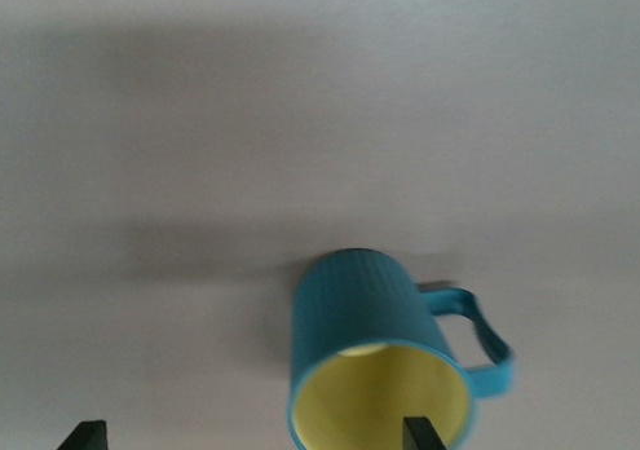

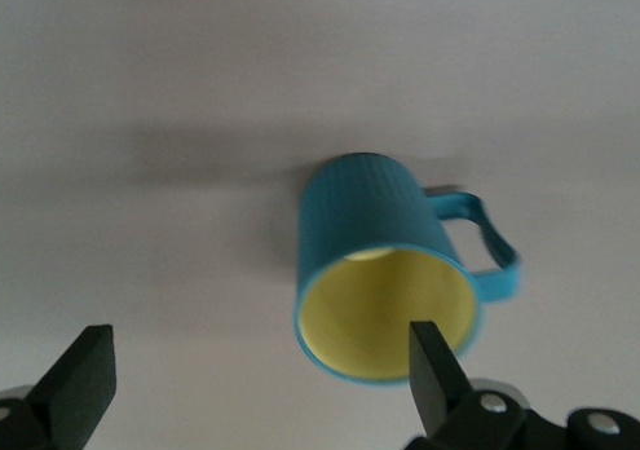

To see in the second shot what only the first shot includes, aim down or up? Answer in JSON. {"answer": "up"}
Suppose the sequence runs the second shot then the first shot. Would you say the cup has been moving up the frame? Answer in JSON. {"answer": "no"}
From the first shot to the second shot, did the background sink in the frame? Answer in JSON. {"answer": "no"}
